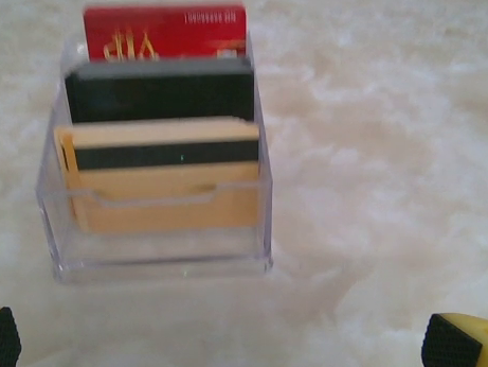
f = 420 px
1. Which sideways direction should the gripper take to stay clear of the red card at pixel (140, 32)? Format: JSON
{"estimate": "right"}
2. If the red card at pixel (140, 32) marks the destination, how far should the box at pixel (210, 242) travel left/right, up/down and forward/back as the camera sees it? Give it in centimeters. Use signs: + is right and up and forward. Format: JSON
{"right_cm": -3.7, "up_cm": 11.0, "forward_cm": 0.5}
